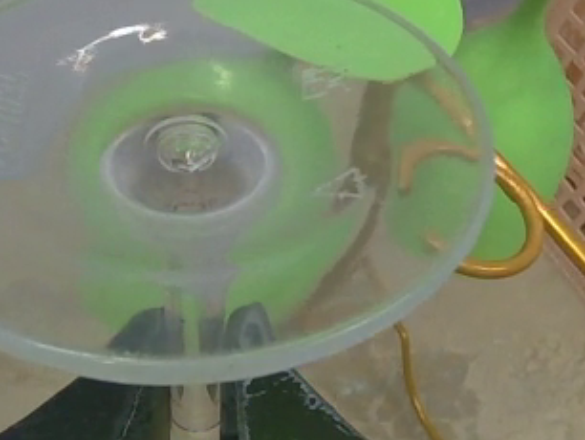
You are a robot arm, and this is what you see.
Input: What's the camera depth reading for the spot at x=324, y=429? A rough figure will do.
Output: It's roughly 8 cm from the lens.
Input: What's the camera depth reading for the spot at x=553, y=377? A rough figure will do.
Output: It's roughly 54 cm from the lens.
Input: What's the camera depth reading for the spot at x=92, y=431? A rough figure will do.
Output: It's roughly 8 cm from the lens.
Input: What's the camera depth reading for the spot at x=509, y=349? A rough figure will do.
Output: It's roughly 54 cm from the lens.
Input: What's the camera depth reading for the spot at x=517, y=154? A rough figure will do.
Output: It's roughly 28 cm from the lens.
